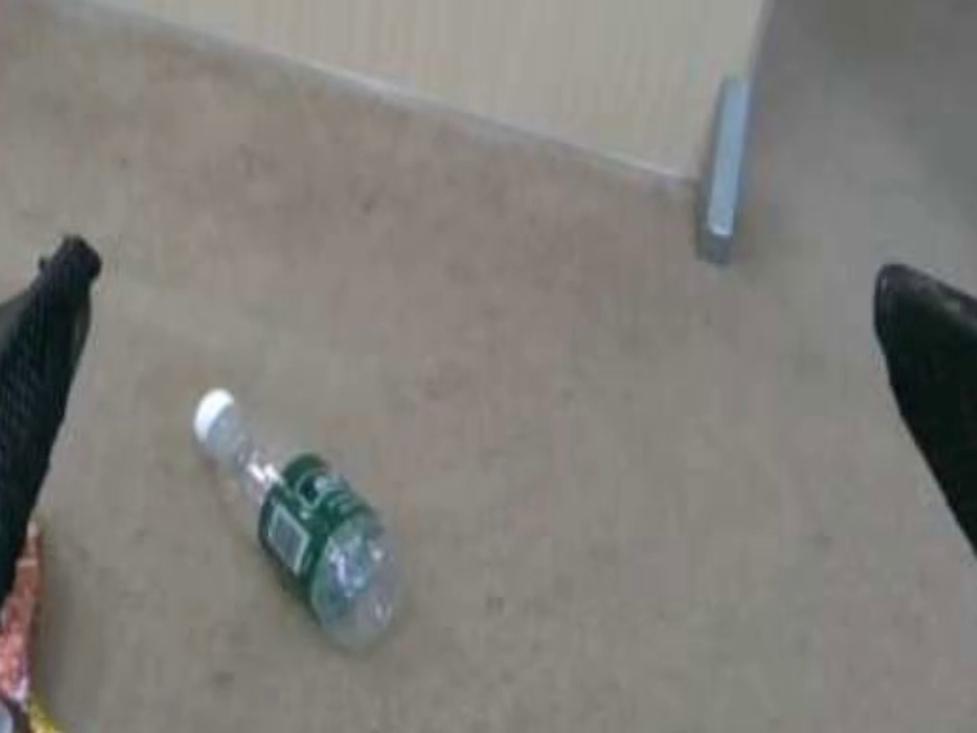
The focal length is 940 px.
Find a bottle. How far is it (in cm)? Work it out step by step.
Pixel: (312, 535)
Endpoints: (257, 538), (345, 479)
Size in the image = √((345 - 257)² + (538 - 479)²) = 106 px
Actual size ≈ 6.1 cm
Distance from the camera = focal length · actual size / size in the image = 940 · 6.1 / 106 = 54.1 cm
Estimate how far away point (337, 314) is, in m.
0.806
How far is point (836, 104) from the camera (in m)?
1.427
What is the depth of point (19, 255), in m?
0.785
